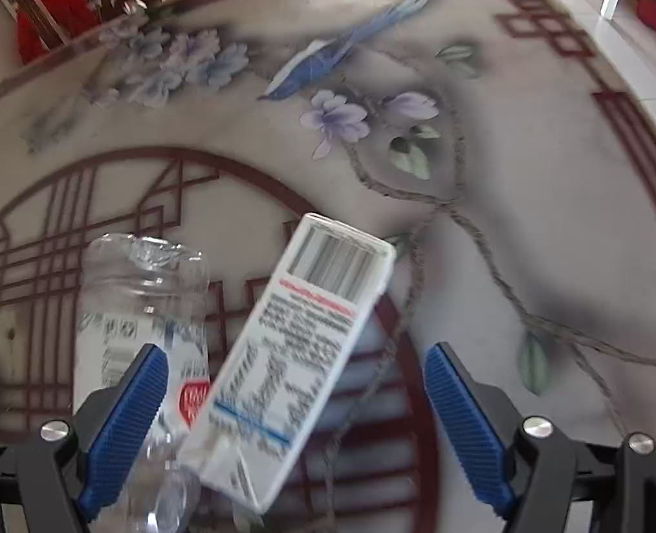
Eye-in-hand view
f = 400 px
How far does the spot at pixel 468,262 lie from the point of view of this shot (cm)?
Answer: ~20 cm
i need the depth for the spot at pixel 28,387
(in cm)
Answer: ~20 cm
Next: the spot at pixel 231,87 or the spot at pixel 367,148, which is closer to the camera?
Answer: The spot at pixel 367,148
I'd like the distance from the camera to the spot at pixel 216,211. (in cm)
Answer: ~23 cm
How far back from the lens is the spot at pixel 40,397 (cm)?
Answer: ~19 cm
Compute the depth of the spot at pixel 228,159 in camera coordinates. (in cm)
Answer: ~24 cm
